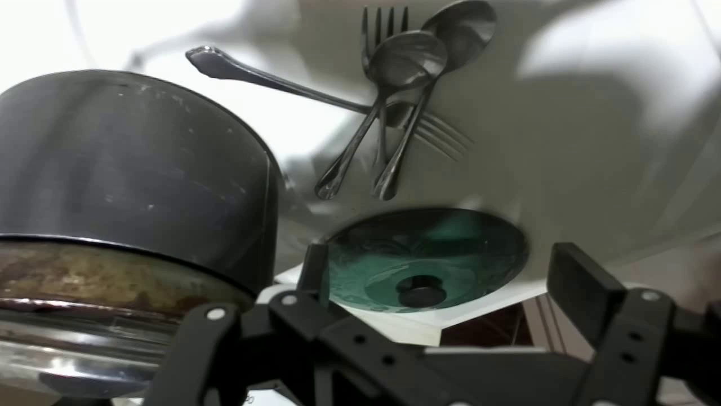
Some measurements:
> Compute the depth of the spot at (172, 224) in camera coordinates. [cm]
19.3 cm.
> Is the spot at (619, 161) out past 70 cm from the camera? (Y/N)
N.
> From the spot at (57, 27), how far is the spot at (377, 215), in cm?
25.4 cm.
